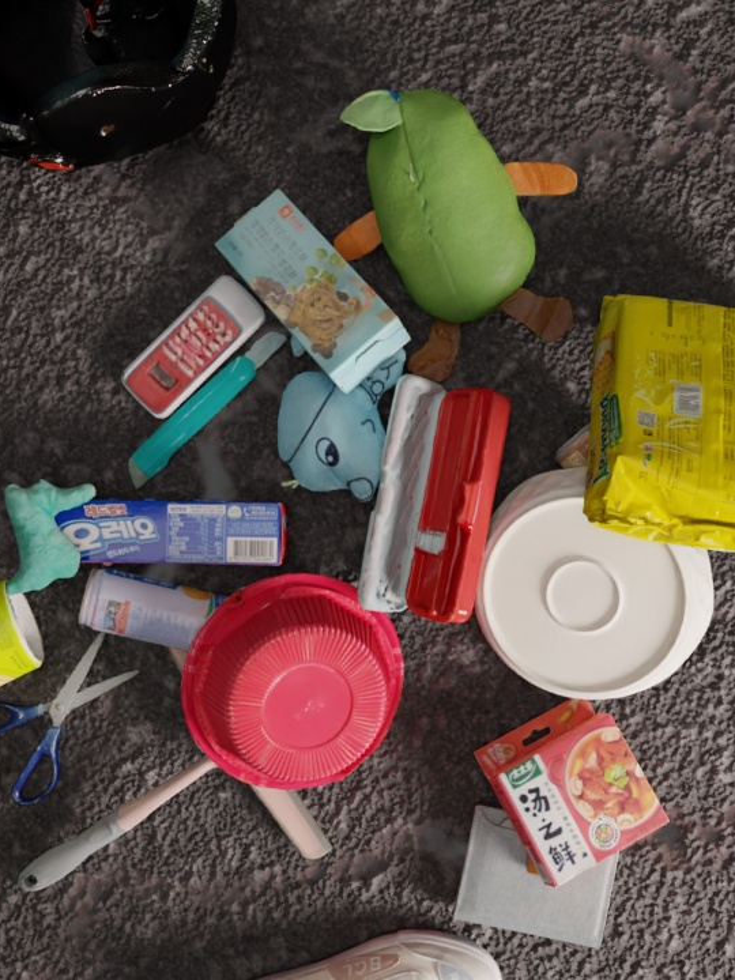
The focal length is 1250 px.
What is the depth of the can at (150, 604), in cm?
106.2
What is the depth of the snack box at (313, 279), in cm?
105.3
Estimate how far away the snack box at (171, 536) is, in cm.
107.1
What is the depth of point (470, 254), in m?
1.002
